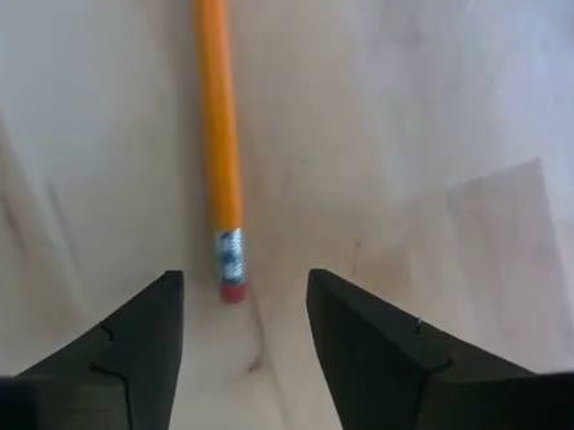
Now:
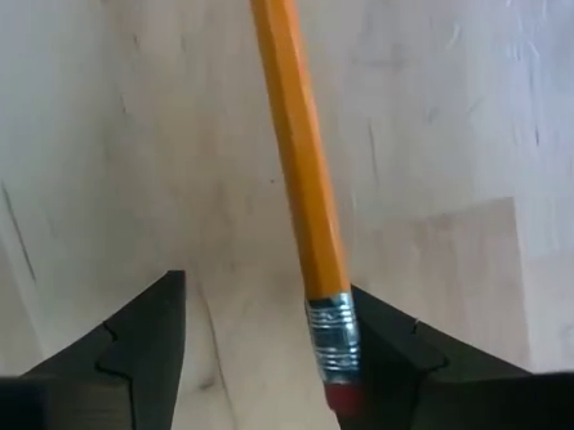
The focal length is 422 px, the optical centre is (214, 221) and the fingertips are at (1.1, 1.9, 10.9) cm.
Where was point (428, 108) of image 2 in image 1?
[448, 80]
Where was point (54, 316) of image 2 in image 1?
[101, 310]
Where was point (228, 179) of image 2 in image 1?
[263, 162]
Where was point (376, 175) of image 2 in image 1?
[402, 149]
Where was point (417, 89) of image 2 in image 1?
[436, 61]
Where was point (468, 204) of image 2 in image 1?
[495, 171]
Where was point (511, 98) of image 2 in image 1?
[528, 65]
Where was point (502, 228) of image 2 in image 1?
[531, 193]
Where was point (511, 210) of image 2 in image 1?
[538, 174]
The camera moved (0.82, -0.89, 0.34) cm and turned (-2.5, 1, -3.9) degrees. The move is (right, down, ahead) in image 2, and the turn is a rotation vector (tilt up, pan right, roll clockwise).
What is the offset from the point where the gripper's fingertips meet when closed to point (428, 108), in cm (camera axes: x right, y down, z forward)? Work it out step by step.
Match in image 1: (448, 80)
Lens distortion: small
With the camera's turn undone = (448, 80) rotated by (2.5, -1, 3.9) degrees = (452, 77)
Shift in y = 77 − 108 = -31 px
Pixels from centre = 77 − 221 = -144 px
Depth = (focal length × move down − pixels from centre × move ahead) / shift = (422 × (-0.89) − (-144) × 0.34) / (-31) = (-375.58 − (-48.96)) / (-31) = -326.62 / (-31) = 10.5 cm
Right of the camera = (x − centre x) × depth / focal length = (428 − 214) × 10.5 / 422 = 5.3 cm
Down from the camera = (y − centre y) × depth / focal length = (108 − 221) × 10.5 / 422 = -2.8 cm
From the fingertips = (right, down, depth) − fingertips = (5.3, -2.8, 10.5) − (1.1, 1.9, 10.9) = (4.2, -4.7, -0.4) cm
If I closed now, would that point be between the fingertips? no
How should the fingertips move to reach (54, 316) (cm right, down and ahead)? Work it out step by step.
Match in image 1: (101, 310)
Lens distortion: small
With the camera's turn undone = (101, 310) rotated by (2.5, -1, 3.9) degrees = (89, 283)
Shift in x = 89 − 54 = 35 px
Pixels from centre = 89 − 214 = -125 px
Depth = (focal length × move right − pixels from centre × move ahead) / shift = (422 × 0.82 − (-125) × 0.34) / 35 = (346.04 − (-42.5)) / 35 = 388.54 / 35 = 11.1 cm
Right of the camera = (x − centre x) × depth / focal length = (54 − 214) × 11.1 / 422 = -4.2 cm
Down from the camera = (y − centre y) × depth / focal length = (316 − 221) × 11.1 / 422 = 2.5 cm
From the fingertips = (right, down, depth) − fingertips = (-4.2, 2.5, 11.1) − (1.1, 1.9, 10.9) = (-5.3, 0.6, 0.2) cm
If I closed now, would that point be between the fingertips? no
